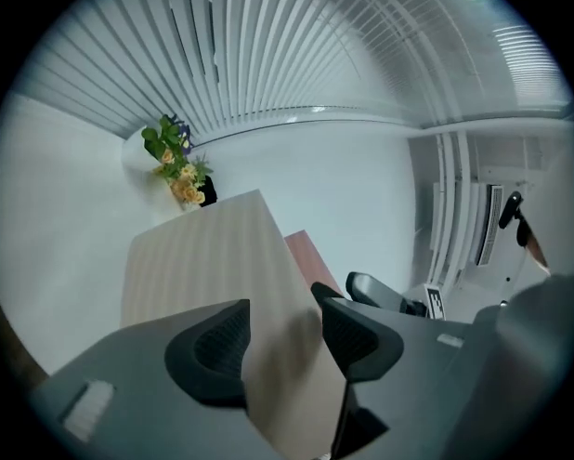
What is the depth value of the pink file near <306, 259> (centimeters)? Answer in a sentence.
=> The camera sees the pink file near <306, 259> at a depth of 30cm.
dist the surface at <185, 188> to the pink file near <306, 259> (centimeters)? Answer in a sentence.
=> The vector from the surface at <185, 188> to the pink file near <306, 259> has a length of 40cm.
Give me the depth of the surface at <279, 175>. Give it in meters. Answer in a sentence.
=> Looking through the camera, the surface at <279, 175> is about 0.77m away.
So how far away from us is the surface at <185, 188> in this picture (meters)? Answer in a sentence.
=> From the viewpoint of this photo, the surface at <185, 188> is 0.36m away.
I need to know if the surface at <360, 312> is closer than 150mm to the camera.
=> yes
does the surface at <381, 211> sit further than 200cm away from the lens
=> no
